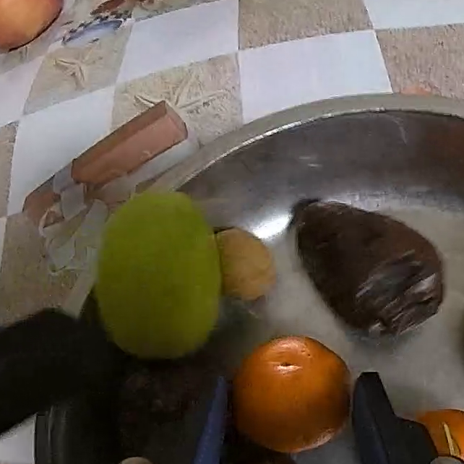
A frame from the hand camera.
Question: Listing them right to left as the camera sees them, which should I name first, the green fruit located at column 157, row 285 or the orange located at column 289, row 389?
Answer: The orange.

Question: Would a left-to-right scan of this photo reach the orange located at column 289, row 389 before the green fruit located at column 157, row 285?
Answer: No.

Question: If y coordinates were measured upward from the bottom edge of the photo, which of the green fruit located at column 157, row 285 or the orange located at column 289, row 389 would have the smaller y?
Answer: The orange.

